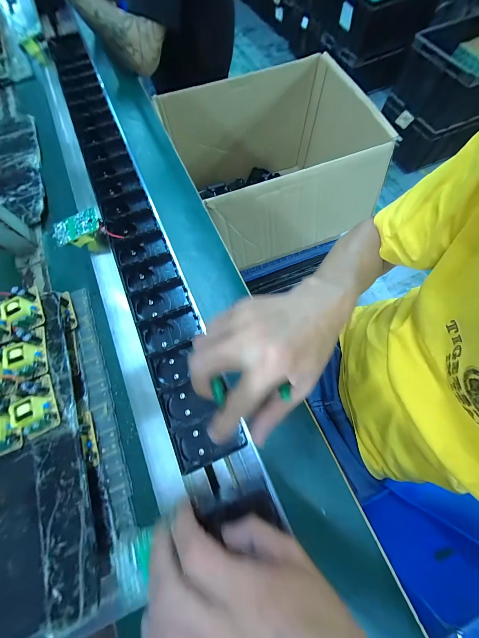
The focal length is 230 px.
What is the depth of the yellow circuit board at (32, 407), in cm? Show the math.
Opposite edges: (10, 422), (56, 399)
True span ≈ 5.9 cm
Apparent span = √((56 - 10)² + (422 - 399)²) = 51 px
Depth = focal length · true span / apparent span = 230 · 5.9 / 51 = 26.6 cm
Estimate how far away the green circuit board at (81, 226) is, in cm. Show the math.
Opposite edges: (52, 230), (104, 230)
True span ≈ 7.2 cm
Apparent span = 104 - 52 = 52 px
Depth = focal length · true span / apparent span = 230 · 7.2 / 52 = 31.8 cm
